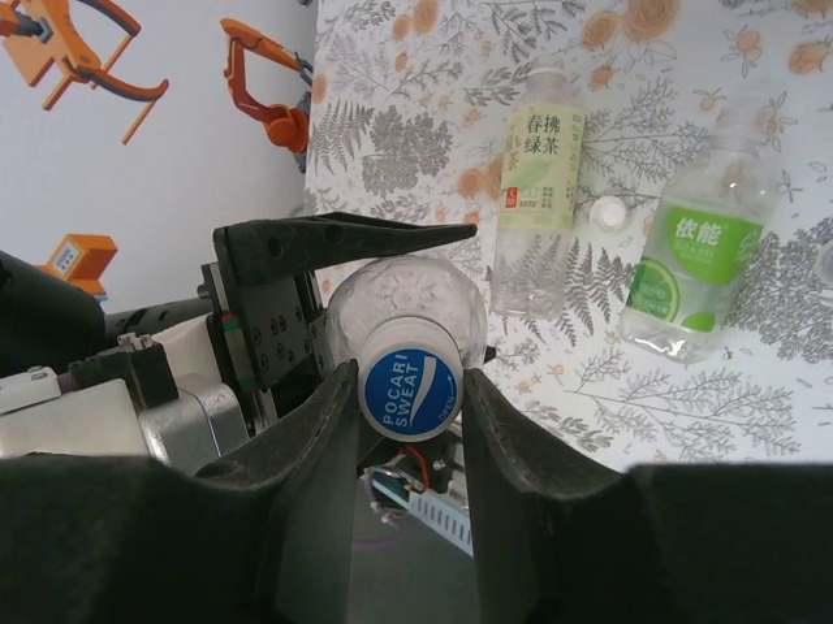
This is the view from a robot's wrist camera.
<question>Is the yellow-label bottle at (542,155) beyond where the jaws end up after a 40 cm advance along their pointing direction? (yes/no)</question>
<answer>no</answer>
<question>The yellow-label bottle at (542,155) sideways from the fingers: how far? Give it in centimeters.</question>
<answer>9.6 to the right</answer>
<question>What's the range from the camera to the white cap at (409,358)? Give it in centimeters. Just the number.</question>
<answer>13.4</answer>
